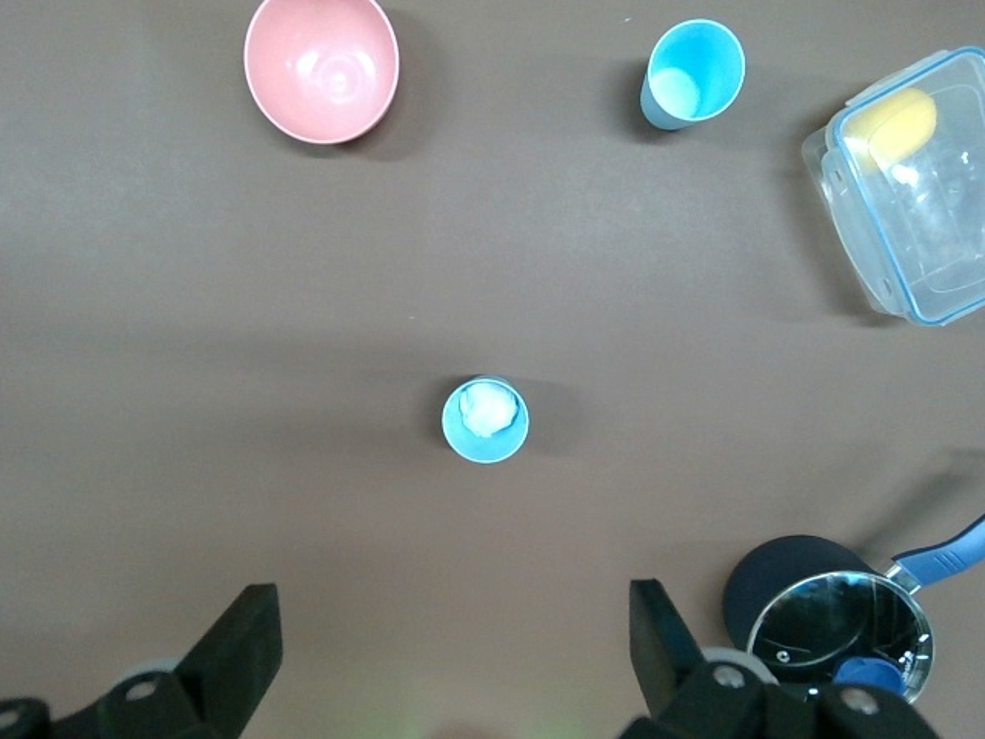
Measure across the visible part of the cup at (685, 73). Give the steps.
Real span ≈ 8.2 cm
Opposite edges: (648, 61), (737, 91)
Span in pixels = √((737 - 648)² + (91 - 61)²) = 94 px
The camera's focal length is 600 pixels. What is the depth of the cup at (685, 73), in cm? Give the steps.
Distance = focal length · real span / span in pixels = 600 · 8.2 / 94 = 52.3 cm
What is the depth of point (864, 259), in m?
0.525
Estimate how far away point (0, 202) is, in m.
0.591
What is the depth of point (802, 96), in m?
0.542
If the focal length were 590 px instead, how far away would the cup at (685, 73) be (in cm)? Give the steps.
Distance = focal length · real span / span in pixels = 590 · 8.2 / 94 = 51.5 cm
